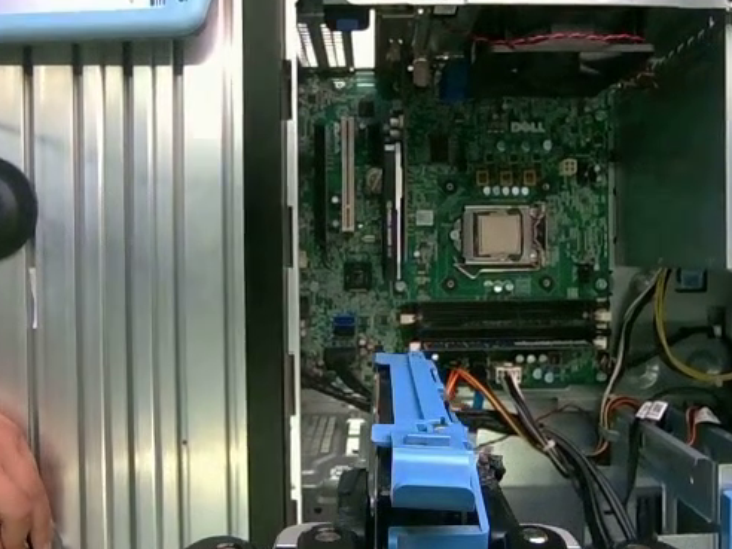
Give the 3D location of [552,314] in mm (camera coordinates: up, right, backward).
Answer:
(-31, 144, -450)

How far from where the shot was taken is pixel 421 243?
1.484 ft

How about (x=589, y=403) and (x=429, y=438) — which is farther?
(x=589, y=403)

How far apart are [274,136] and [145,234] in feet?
0.72

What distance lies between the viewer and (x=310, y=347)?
453 mm

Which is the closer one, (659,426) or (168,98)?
(659,426)

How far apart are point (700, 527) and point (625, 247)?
0.662ft

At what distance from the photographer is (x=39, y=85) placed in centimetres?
46.9

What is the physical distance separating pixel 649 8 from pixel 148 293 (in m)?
0.40

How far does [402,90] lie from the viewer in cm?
44.9

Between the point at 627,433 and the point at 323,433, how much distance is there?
21.3 cm

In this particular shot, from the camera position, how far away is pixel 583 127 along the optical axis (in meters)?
0.45

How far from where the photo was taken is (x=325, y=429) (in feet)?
1.37

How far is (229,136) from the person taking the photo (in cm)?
46.6

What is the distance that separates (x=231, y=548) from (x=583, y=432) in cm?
40.4

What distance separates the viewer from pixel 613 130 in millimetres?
456

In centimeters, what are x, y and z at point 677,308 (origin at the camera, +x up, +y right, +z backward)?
(-2.7, 24.9, -46.2)

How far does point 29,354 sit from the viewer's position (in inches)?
18.86

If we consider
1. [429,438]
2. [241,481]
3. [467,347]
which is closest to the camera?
[429,438]

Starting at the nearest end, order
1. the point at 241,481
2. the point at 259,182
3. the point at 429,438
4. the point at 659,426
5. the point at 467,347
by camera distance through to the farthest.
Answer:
the point at 429,438 → the point at 259,182 → the point at 659,426 → the point at 467,347 → the point at 241,481

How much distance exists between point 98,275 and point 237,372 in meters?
0.14

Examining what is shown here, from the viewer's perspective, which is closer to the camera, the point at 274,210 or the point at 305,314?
the point at 274,210

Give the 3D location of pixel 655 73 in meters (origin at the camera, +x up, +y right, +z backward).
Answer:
(0.136, 0.196, -0.389)
